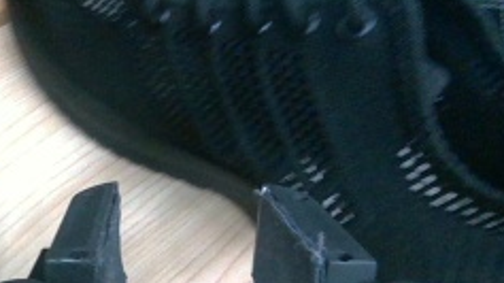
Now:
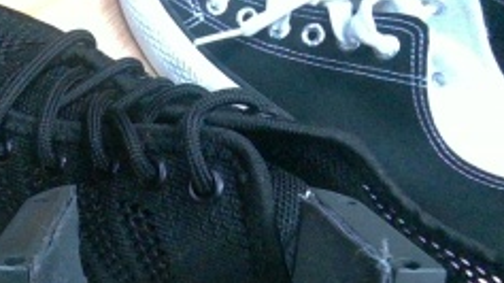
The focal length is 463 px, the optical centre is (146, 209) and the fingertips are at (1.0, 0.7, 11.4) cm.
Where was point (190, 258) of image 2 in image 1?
[332, 96]
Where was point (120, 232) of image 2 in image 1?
[263, 82]
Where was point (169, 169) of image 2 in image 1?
[320, 19]
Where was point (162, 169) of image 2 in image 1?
[313, 22]
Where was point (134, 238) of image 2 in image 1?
[276, 85]
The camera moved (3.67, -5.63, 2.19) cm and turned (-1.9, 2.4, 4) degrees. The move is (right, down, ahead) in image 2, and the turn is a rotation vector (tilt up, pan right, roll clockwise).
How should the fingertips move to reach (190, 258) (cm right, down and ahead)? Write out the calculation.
Same point in image 1: (332, 96)
Lens distortion: small
Corrected for the turn = (332, 96) rotated by (1.9, -2.4, -4) degrees = (303, 69)
Shift in y = 69 - 258 = -189 px
Pixels from centre = 69 - 209 = -140 px
Depth = (focal length * move down - pixels from centre * move ahead) / shift = (463 * (-5.63) - (-140) * 2.19) / (-189) = (-2606.69 - (-306.6)) / (-189) = -2300.09 / (-189) = 12.2 cm
Right of the camera = (x - centre x) * depth / focal length = (190 - 146) * 12.2 / 463 = 1.2 cm
Down from the camera = (y - centre y) * depth / focal length = (258 - 209) * 12.2 / 463 = 1.3 cm
Offset = (right, down, depth) - fingertips = (1.2, 1.3, 12.2) - (1.0, 0.7, 11.4) = (0.2, 0.6, 0.8) cm
Between the fingers? maybe
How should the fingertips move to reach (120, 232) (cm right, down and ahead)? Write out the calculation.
Same point in image 1: (263, 82)
Lens distortion: small
Corrected for the turn = (263, 82) rotated by (1.9, -2.4, -4) degrees = (234, 59)
Shift in y = 59 - 232 = -173 px
Pixels from centre = 59 - 209 = -150 px
Depth = (focal length * move down - pixels from centre * move ahead) / shift = (463 * (-5.63) - (-150) * 2.19) / (-173) = (-2606.69 - (-328.5)) / (-173) = -2278.19 / (-173) = 13.2 cm
Right of the camera = (x - centre x) * depth / focal length = (120 - 146) * 13.2 / 463 = -0.7 cm
Down from the camera = (y - centre y) * depth / focal length = (232 - 209) * 13.2 / 463 = 0.7 cm
Offset = (right, down, depth) - fingertips = (-0.7, 0.7, 13.2) - (1.0, 0.7, 11.4) = (-1.7, 0.0, 1.8) cm
Between the fingers? no
